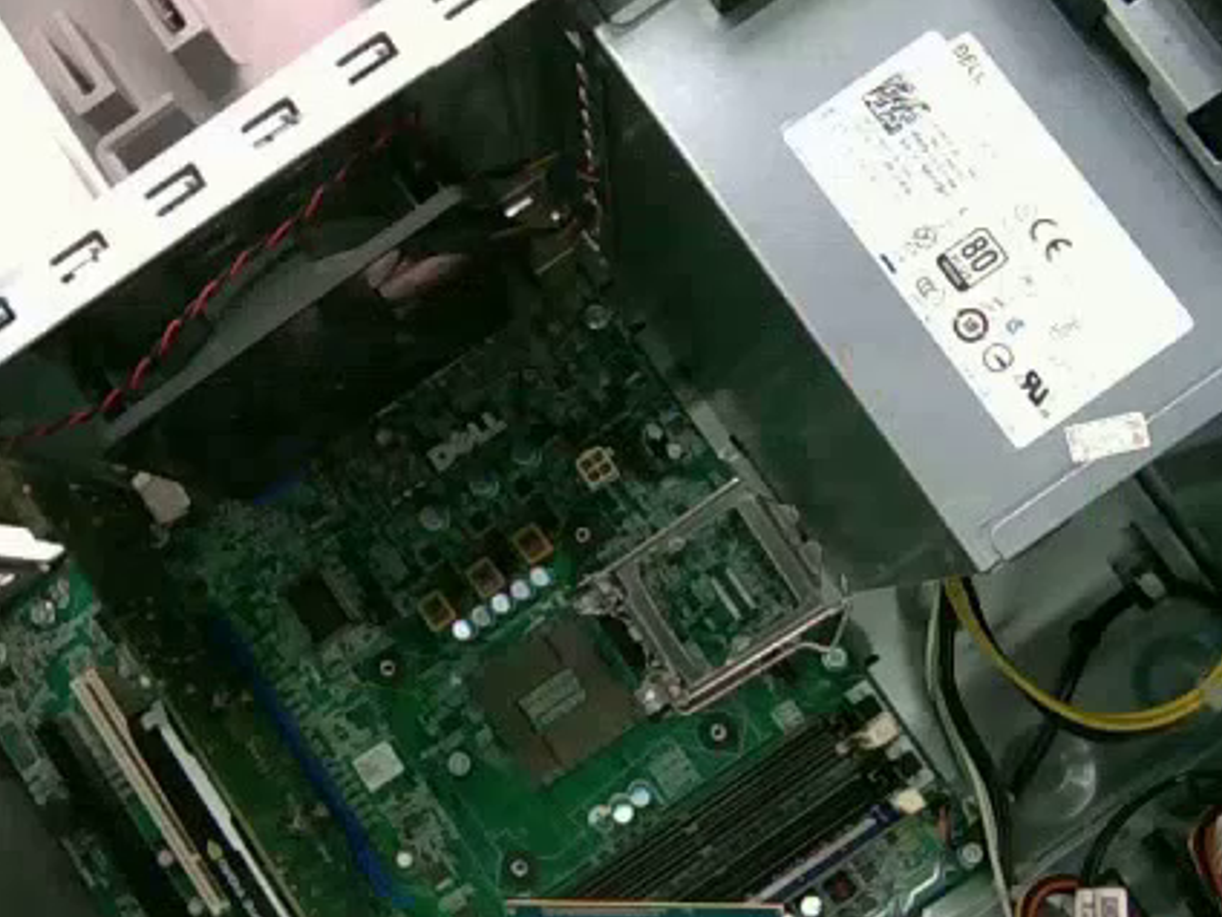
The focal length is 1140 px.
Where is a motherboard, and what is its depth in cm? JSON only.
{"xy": [502, 656], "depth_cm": 36.1}
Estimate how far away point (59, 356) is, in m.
0.24
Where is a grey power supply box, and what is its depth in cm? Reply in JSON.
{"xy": [958, 289], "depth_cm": 22.1}
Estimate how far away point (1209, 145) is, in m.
0.21
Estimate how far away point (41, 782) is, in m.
0.36
